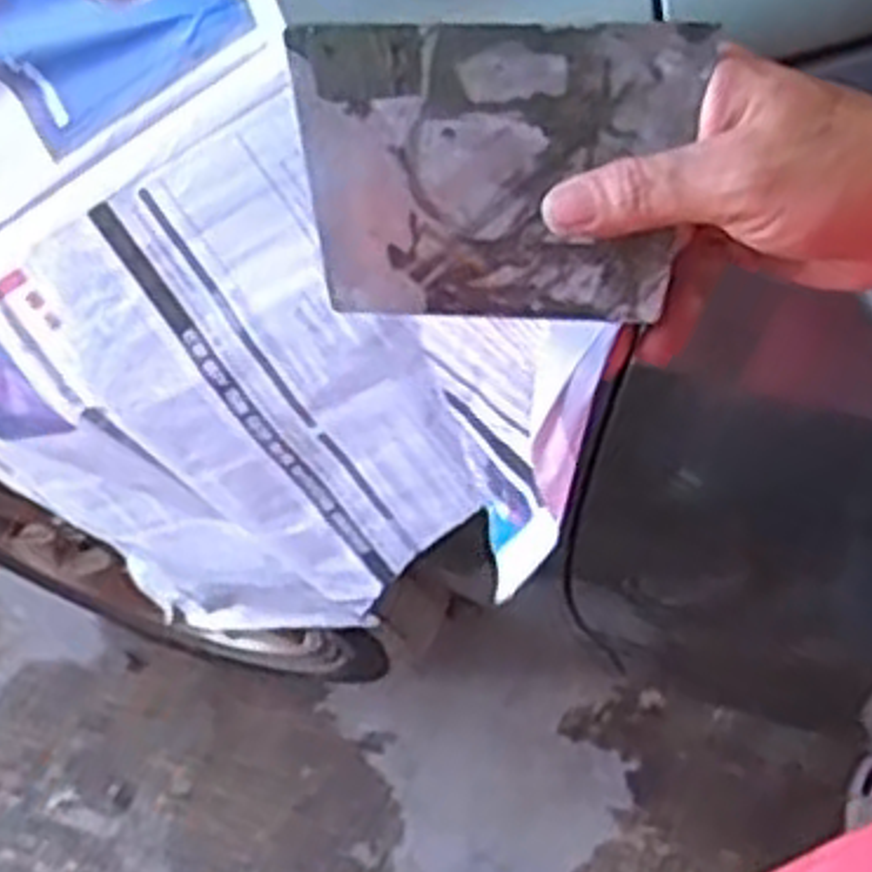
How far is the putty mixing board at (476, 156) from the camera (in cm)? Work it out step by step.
Opposite edges: (286, 54), (721, 54)
True size ≈ 14.7 cm
Apparent size = 721 - 286 = 435 px
Focal length ≈ 1340 px
Distance from the camera = focal length * true size / apparent size = 1340 * 14.7 / 435 = 45.3 cm
